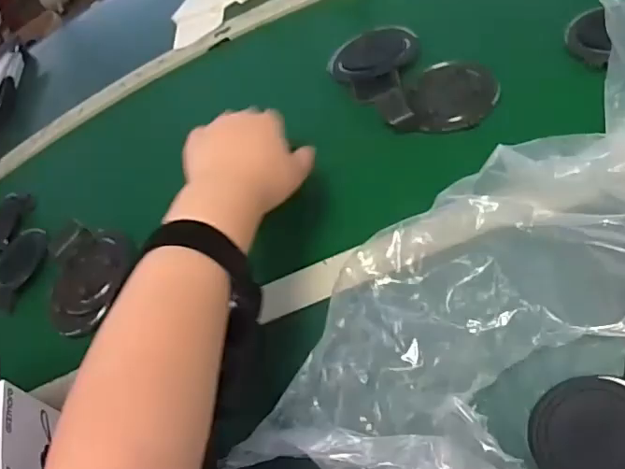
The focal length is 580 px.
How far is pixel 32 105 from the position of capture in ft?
3.075

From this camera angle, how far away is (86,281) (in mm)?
520

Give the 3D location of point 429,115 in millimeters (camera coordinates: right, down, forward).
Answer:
(98, -103, 481)

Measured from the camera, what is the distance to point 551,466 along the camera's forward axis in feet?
0.841

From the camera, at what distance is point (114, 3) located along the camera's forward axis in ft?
3.224

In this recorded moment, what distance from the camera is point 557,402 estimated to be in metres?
0.274

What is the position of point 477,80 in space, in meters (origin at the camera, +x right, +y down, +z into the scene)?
(0.142, -0.139, 0.485)

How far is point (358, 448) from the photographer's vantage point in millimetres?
258

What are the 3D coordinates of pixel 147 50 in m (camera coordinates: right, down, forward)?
(-0.261, -0.268, 0.813)

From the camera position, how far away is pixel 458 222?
32.6cm

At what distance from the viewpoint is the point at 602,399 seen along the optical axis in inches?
10.30

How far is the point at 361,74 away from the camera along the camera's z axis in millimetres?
530
